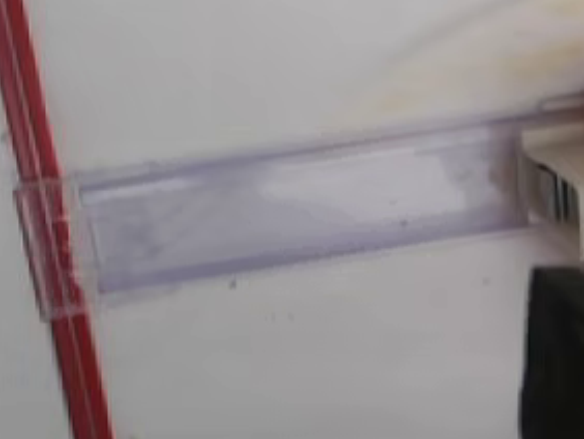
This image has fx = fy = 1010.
What is the direct line distance between point 576,17 and point 63,85 in mm? Reply in plain English. Answer: Taking depth into account, point 576,17 and point 63,85 are 136 mm apart.
Say the depth of point 388,193. I need it in mm. Reply in plain English. Answer: The camera depth at point 388,193 is 279 mm.
Estimate the camera's range to point 27,197. I need it in mm. Reply in plain English. Answer: Point 27,197 sits 270 mm from the camera.
I want to know how far point 576,17 is from the camera. I need it in mm. Reply in plain English. Answer: The camera depth at point 576,17 is 266 mm.
What is the distance between point 65,3 and point 27,197, measured point to point in mm? Reply in plain English. Answer: Measured point to point, point 65,3 and point 27,197 are 54 mm apart.
Estimate the camera's range to point 65,3. I need it in mm. Reply in plain English. Answer: Seen from the camera, point 65,3 lies at a depth of 253 mm.
Not the pixel distance, the real one: how far is point 317,293 from point 388,193 in mm? Reply in plain English. Answer: Measured in 3D, the distance from point 317,293 to point 388,193 is 35 mm.
